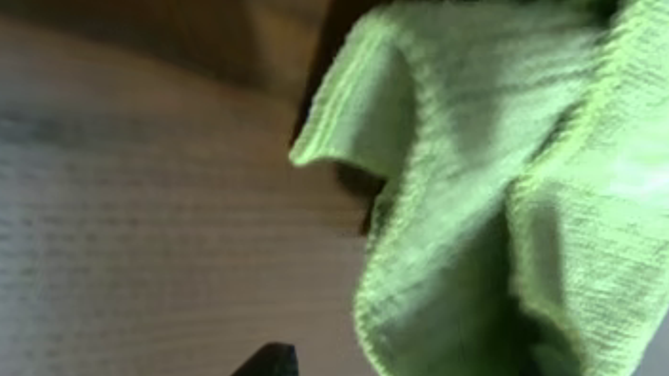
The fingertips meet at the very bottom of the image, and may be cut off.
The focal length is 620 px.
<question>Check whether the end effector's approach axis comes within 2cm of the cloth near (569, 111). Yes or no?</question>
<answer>no</answer>
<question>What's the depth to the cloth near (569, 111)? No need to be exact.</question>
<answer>about 12cm</answer>
